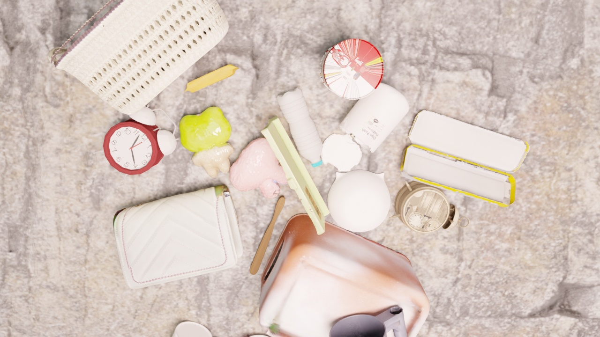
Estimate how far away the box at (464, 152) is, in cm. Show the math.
Endpoints: (408, 133), (519, 167)
Real size ≈ 20.1 cm
Size in pixels = sqrt((519 - 408)^2 + (167 - 133)^2) = 116 px
Focal length ≈ 430 px
Depth = focal length * real size / size in pixels = 430 * 20.1 / 116 = 74.5 cm
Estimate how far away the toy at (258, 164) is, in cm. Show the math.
Endpoints: (264, 137), (264, 196)
Real size ≈ 10.2 cm
Size in pixels = 196 - 137 = 59 px
Depth = focal length * real size / size in pixels = 430 * 10.2 / 59 = 74.3 cm
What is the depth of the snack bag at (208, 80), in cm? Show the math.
Endpoints: (185, 89), (237, 66)
Real size ≈ 9.5 cm
Size in pixels = sqrt((237 - 185)^2 + (89 - 66)^2) = 57 px
Depth = focal length * real size / size in pixels = 430 * 9.5 / 57 = 71.7 cm
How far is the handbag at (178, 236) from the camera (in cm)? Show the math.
Endpoints: (117, 250), (238, 223)
Real size ≈ 21.6 cm
Size in pixels = sqrt((238 - 117)^2 + (250 - 223)^2) = 124 px
Depth = focal length * real size / size in pixels = 430 * 21.6 / 124 = 74.9 cm
